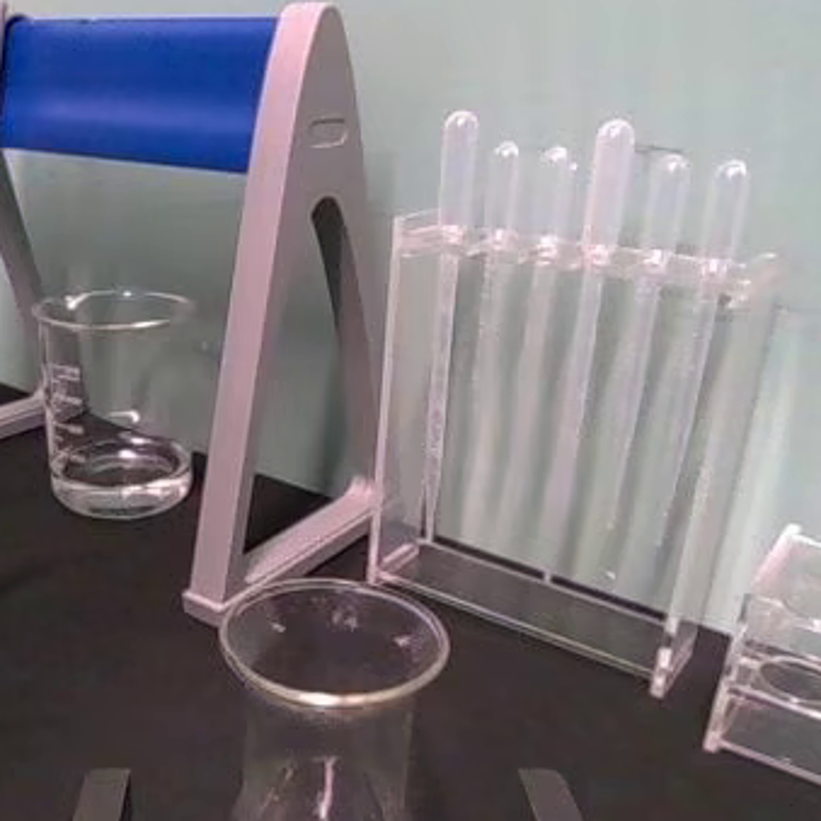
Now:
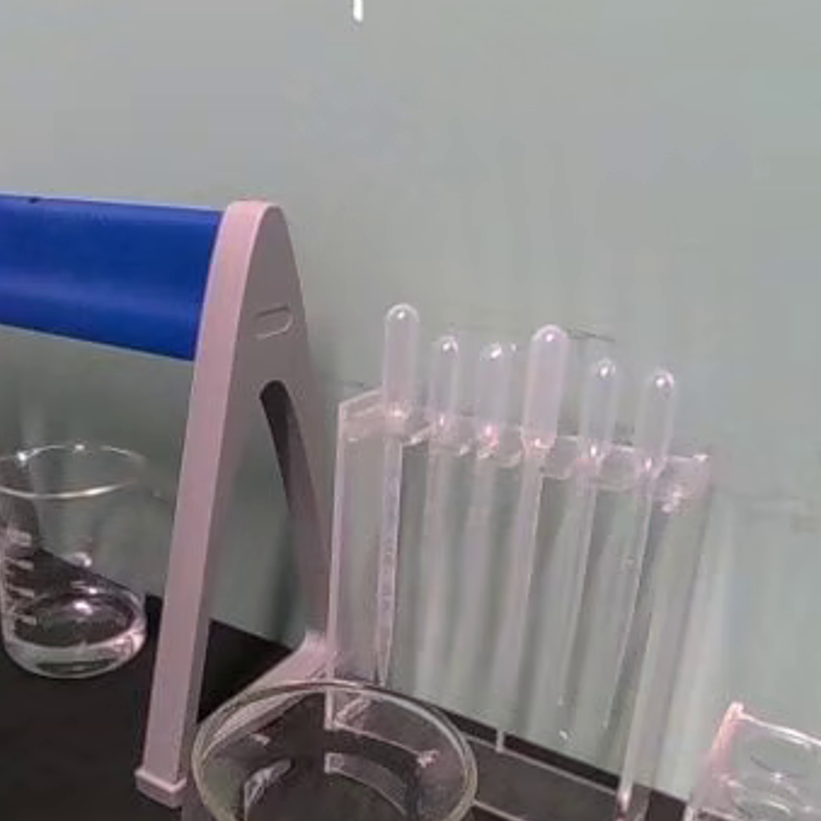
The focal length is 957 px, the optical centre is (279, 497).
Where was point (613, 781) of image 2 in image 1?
[661, 614]
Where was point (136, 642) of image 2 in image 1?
[182, 491]
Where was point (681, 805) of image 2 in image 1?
[728, 638]
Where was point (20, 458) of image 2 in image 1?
[67, 303]
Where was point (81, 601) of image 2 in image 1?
[127, 451]
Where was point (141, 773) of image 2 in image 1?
[188, 595]
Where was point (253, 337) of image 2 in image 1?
[307, 148]
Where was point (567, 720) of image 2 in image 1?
[617, 552]
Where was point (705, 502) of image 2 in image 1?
[771, 317]
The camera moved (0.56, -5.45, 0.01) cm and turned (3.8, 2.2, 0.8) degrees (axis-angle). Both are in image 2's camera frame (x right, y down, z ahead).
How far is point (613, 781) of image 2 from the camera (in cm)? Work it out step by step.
Same point in image 1: (661, 614)
Lens distortion: small
Without the rotation = (661, 614) rotated by (-3.8, -2.2, -0.8) degrees = (625, 672)
Shift in y = 672 - 781 = -109 px
Pixels from centre = 672 - 497 = 175 px
Depth = (focal length · move down - pixels from centre · move ahead) / shift = (957 · (-5.45) - 175 · 0.01) / (-109) = (-5215.65 - 1.75) / (-109) = -5217.4 / (-109) = 47.9 cm
